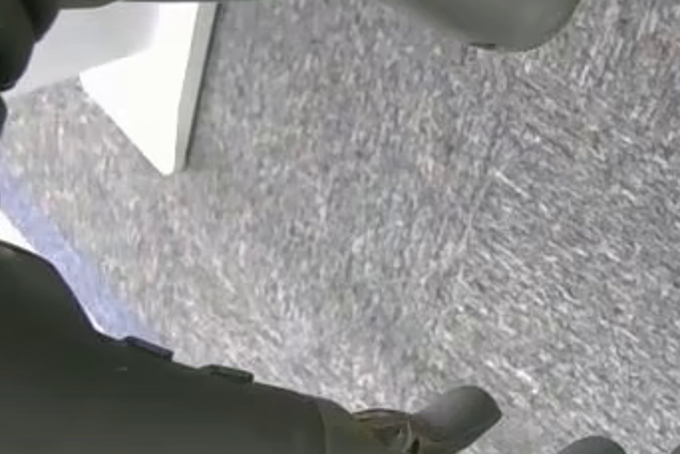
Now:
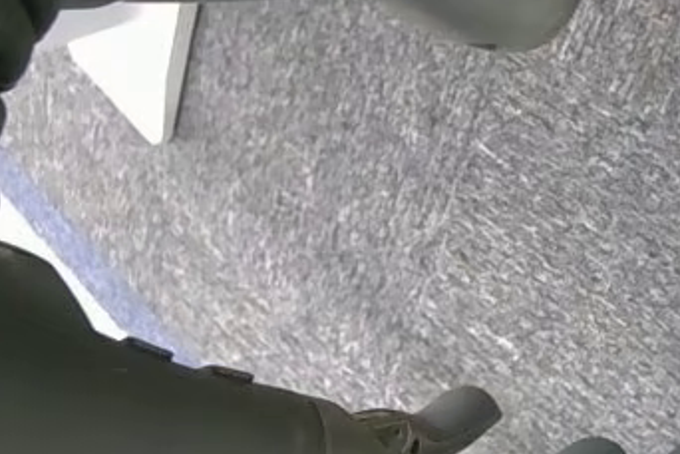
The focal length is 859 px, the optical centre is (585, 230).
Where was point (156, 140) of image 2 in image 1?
[167, 170]
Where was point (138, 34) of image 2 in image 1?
[150, 65]
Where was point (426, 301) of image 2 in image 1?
[442, 333]
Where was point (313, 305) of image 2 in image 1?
[326, 338]
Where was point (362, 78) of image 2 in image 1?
[377, 106]
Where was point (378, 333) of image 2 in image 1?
[393, 366]
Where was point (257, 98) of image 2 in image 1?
[270, 127]
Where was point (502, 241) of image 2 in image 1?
[520, 272]
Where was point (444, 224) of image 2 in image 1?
[461, 254]
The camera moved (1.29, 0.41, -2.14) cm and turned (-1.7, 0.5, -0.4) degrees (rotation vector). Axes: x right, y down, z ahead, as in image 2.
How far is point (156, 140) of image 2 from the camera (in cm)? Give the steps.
Same point in image 1: (167, 170)
Lens distortion: small
With the camera's turn undone = (167, 170) rotated by (1.7, -0.5, 0.4) degrees = (157, 141)
Parallax in x = 157 − 156 = 1 px, too small to triangulate
Estimated depth ≈ 119.8 cm
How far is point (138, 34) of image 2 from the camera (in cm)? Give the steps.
Same point in image 1: (150, 65)
Lens distortion: small
With the camera's turn undone = (150, 65) rotated by (1.7, -0.5, 0.4) degrees = (139, 35)
Parallax in x = 139 − 138 = 1 px, too small to triangulate
Estimated depth ≈ 113.3 cm
